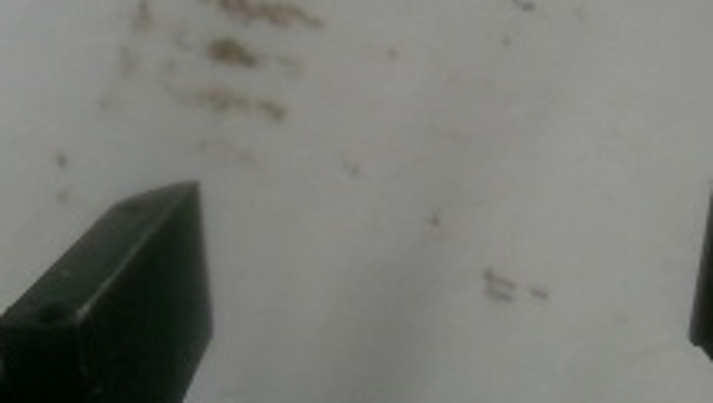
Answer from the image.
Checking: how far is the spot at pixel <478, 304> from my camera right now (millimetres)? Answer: 166 millimetres
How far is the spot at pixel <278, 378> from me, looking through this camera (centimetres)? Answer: 17 centimetres
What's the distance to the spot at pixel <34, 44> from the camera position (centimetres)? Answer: 16 centimetres
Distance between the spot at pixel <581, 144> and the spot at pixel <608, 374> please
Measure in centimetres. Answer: 5 centimetres
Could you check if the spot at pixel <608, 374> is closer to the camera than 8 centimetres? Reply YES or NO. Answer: NO
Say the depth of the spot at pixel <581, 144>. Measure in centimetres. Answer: 16 centimetres
